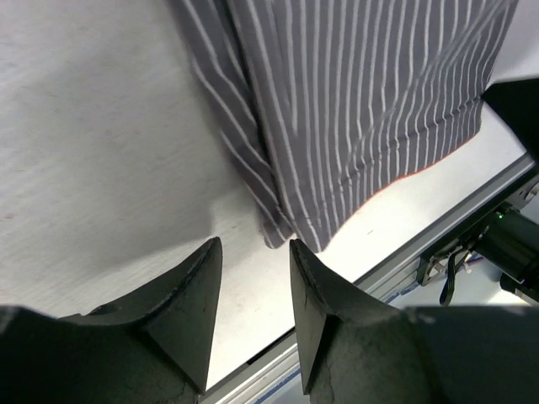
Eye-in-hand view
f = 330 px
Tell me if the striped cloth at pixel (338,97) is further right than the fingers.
yes
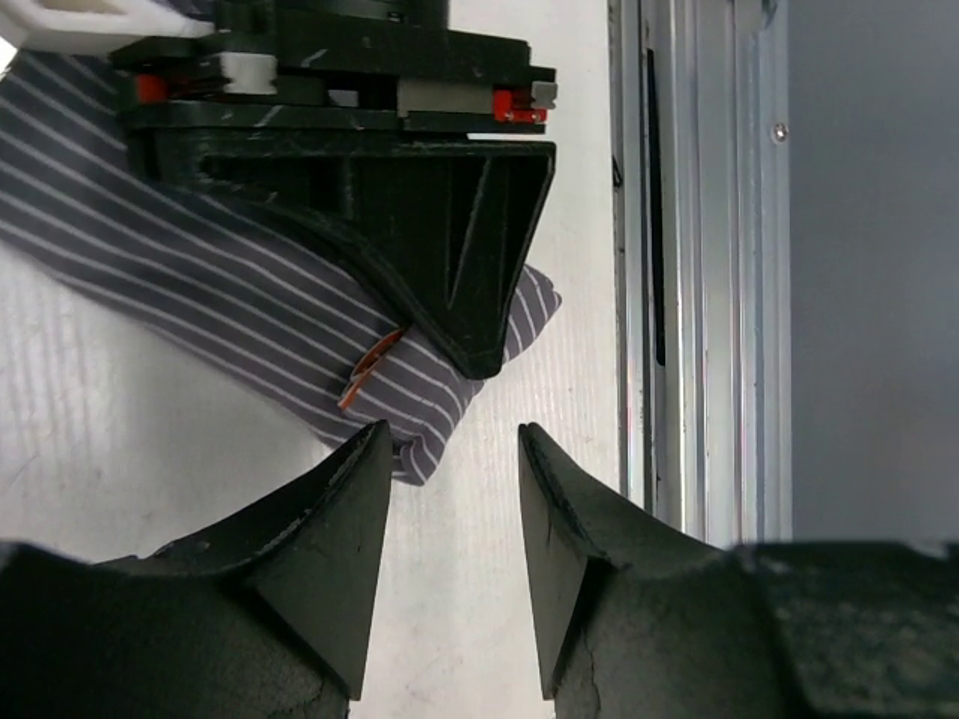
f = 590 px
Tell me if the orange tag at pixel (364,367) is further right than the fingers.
no
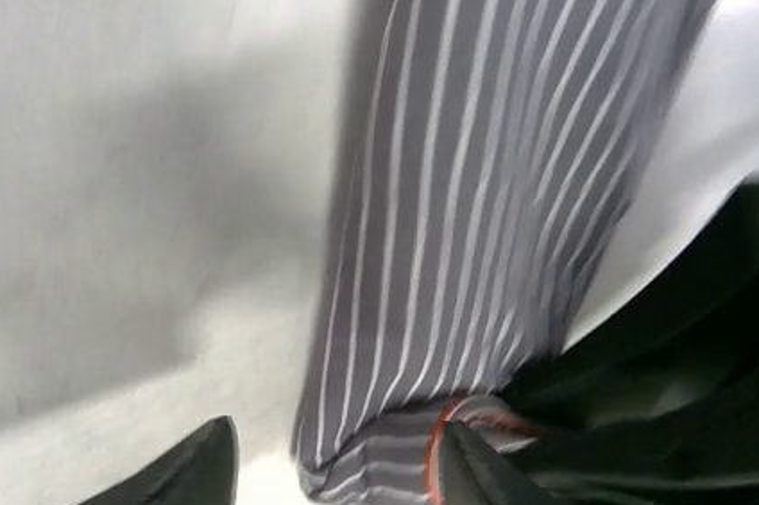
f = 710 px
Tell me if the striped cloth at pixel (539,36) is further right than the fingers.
yes
